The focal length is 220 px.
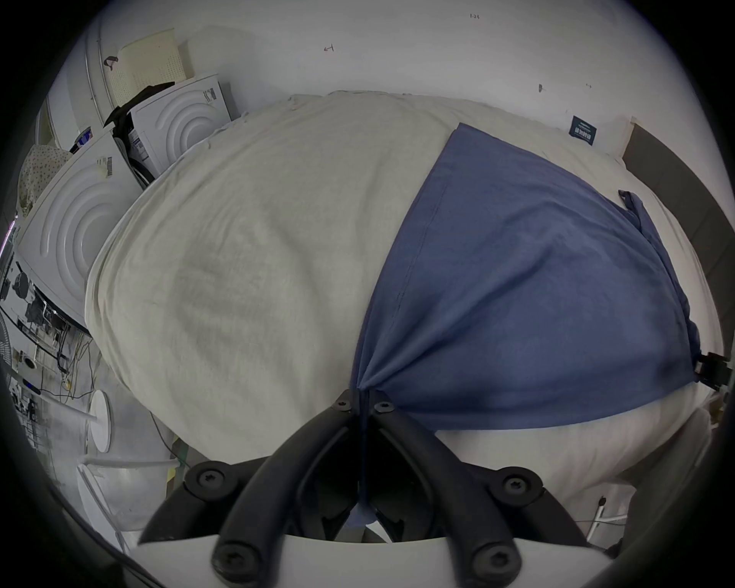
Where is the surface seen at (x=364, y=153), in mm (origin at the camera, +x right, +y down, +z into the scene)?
(-5, -193, 260)

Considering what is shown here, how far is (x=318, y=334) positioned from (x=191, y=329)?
0.399 ft

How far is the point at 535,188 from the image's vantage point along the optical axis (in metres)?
0.207

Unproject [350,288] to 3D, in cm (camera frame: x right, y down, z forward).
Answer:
(-1.2, -0.4, 15.4)

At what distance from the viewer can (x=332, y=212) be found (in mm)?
198

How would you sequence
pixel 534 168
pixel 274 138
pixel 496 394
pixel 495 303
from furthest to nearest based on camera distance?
pixel 274 138
pixel 534 168
pixel 495 303
pixel 496 394

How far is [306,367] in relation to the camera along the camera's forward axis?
0.131 meters

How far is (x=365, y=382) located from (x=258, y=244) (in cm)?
15.5

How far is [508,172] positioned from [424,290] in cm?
23.2

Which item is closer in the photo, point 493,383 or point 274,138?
point 493,383

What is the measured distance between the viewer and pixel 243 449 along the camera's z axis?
10.7cm

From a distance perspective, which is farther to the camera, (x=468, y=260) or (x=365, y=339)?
(x=468, y=260)

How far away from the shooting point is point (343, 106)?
468mm

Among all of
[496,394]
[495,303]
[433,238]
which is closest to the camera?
[496,394]

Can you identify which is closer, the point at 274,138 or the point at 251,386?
the point at 251,386

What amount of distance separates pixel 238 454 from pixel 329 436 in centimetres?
10.2

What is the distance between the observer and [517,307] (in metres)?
0.143

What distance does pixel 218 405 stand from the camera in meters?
0.120

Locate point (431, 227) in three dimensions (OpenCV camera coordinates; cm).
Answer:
(5.5, -5.7, 17.8)

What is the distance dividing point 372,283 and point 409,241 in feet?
0.161

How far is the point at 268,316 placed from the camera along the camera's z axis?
0.148 metres

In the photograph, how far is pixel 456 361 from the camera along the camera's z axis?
131 millimetres

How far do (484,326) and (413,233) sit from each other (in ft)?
0.308
